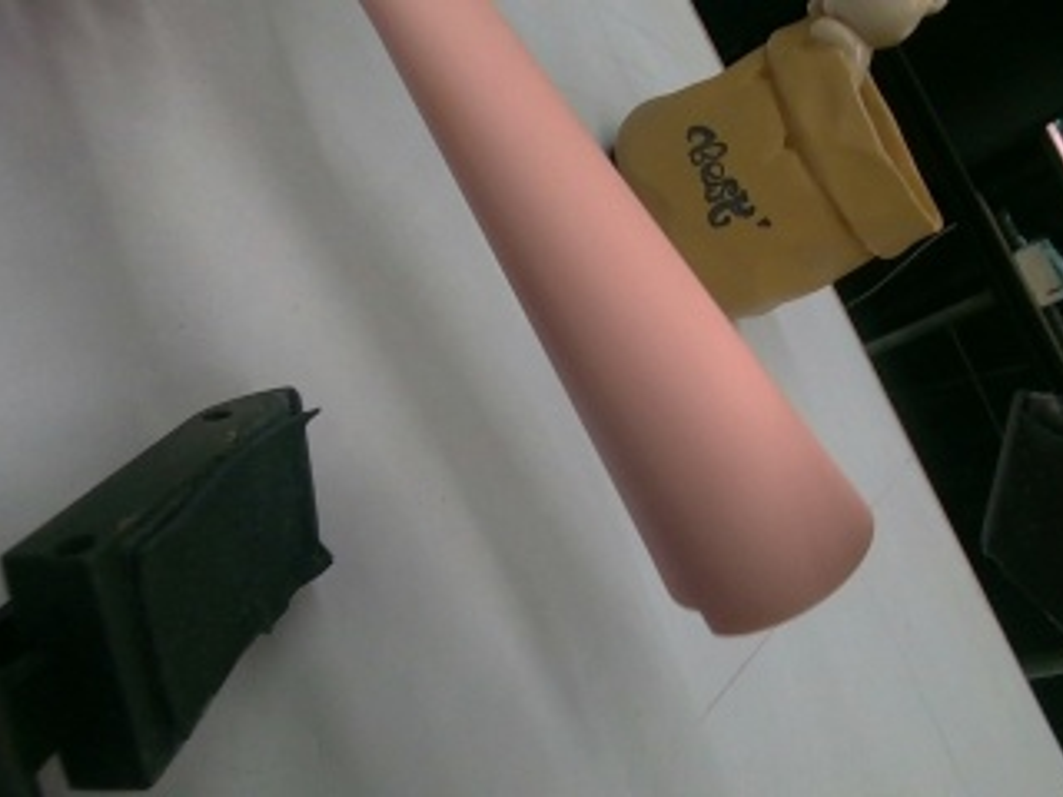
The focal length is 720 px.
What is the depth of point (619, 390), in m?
0.097
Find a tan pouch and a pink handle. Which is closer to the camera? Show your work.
Tan pouch: pixel (765, 161), depth: about 20.7 cm
Pink handle: pixel (749, 513), depth: about 9.2 cm
Compare the depths: 9.2 < 20.7
Answer: pink handle
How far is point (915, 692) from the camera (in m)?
0.259
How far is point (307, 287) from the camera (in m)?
0.123
